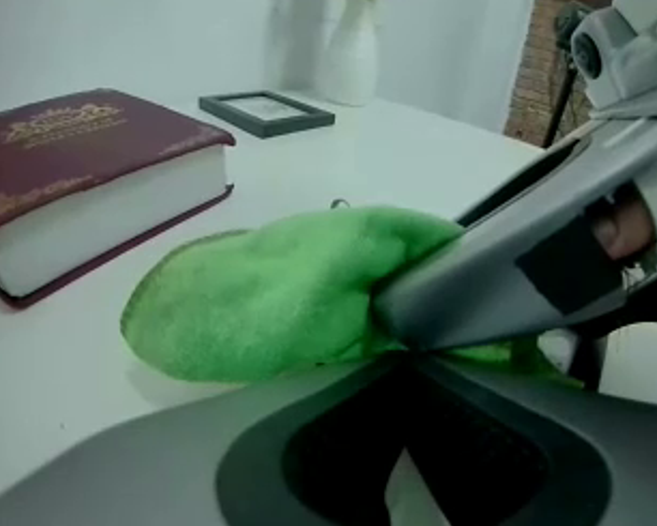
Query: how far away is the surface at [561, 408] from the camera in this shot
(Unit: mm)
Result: Depth: 61 millimeters.
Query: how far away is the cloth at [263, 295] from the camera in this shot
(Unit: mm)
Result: Depth: 92 millimeters.
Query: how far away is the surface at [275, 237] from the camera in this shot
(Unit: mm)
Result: Depth: 105 millimeters.
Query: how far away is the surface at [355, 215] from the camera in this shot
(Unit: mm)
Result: Depth: 104 millimeters.
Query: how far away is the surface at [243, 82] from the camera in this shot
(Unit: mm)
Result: Depth: 463 millimeters.
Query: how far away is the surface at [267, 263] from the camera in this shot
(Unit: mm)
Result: Depth: 98 millimeters.
